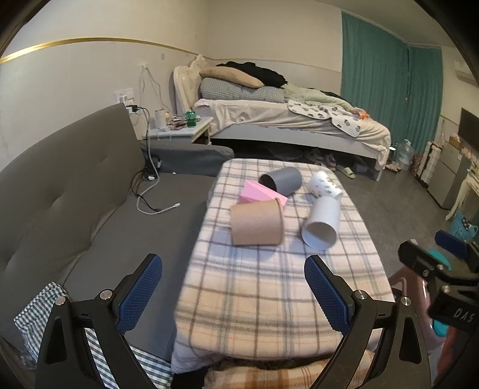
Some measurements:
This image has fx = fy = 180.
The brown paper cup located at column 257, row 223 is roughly 8.6 cm across.
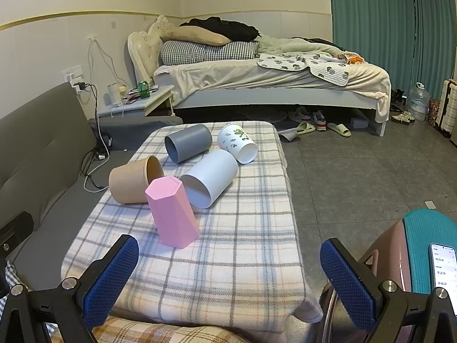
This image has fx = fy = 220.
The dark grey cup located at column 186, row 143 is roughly 6.7 cm across.
